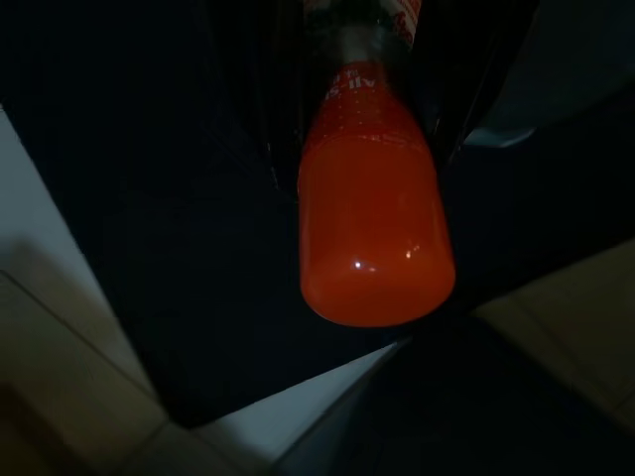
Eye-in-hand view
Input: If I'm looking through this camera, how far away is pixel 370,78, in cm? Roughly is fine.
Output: 8cm.
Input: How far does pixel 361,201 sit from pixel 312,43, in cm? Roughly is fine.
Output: 4cm.
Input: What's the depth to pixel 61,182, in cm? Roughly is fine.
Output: 63cm.
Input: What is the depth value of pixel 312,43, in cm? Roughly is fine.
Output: 8cm.
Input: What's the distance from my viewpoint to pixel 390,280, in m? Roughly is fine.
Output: 0.06m.
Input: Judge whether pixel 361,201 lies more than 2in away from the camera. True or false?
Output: True.
